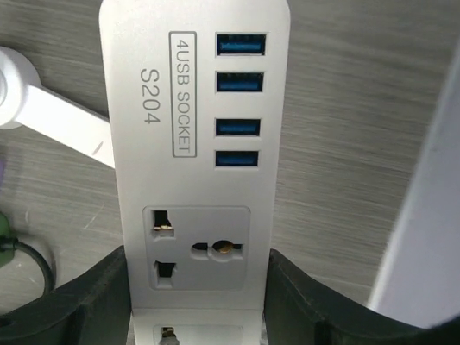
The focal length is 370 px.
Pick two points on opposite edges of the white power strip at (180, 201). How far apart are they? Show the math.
True size ≈ 4.7 cm
Opposite edges: (120, 201), (273, 201)
Apparent size = 273 − 120 = 153 px
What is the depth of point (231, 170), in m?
0.111
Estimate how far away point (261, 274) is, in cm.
12.8
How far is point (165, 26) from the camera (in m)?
0.095
